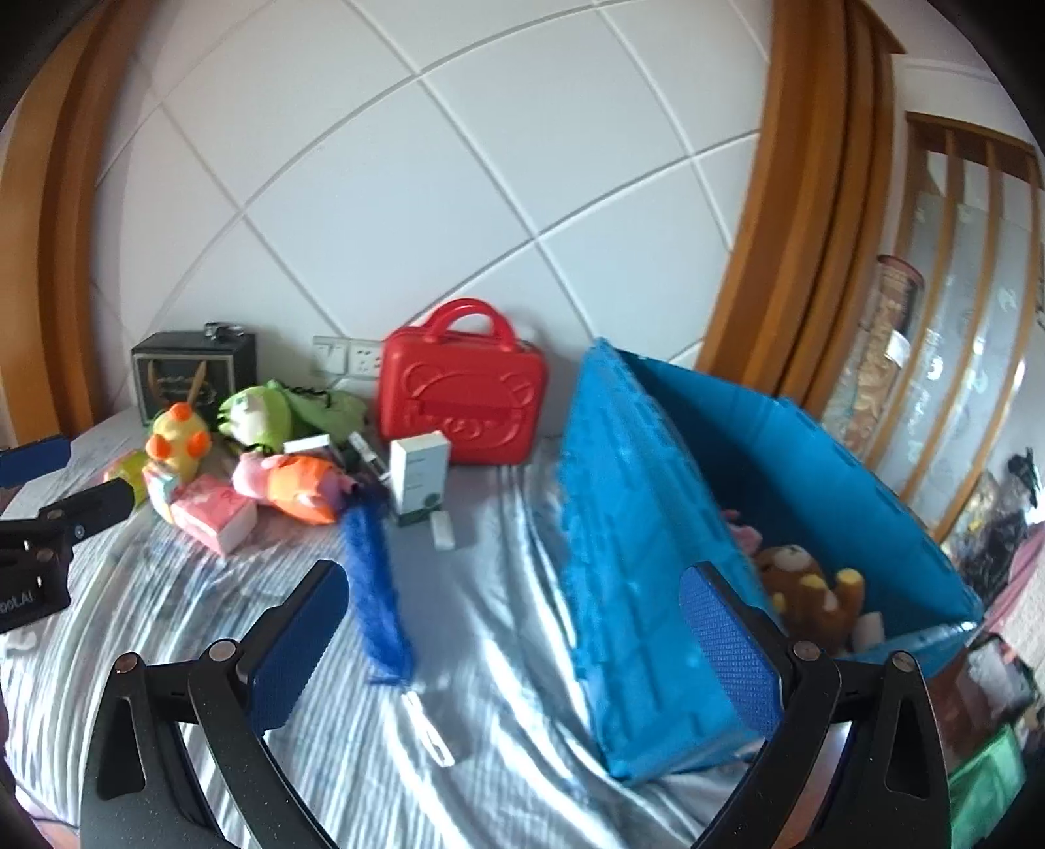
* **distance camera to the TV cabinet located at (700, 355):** not found
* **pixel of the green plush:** (258, 415)
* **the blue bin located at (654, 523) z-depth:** 0.269 m
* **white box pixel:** (418, 474)
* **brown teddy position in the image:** (804, 588)
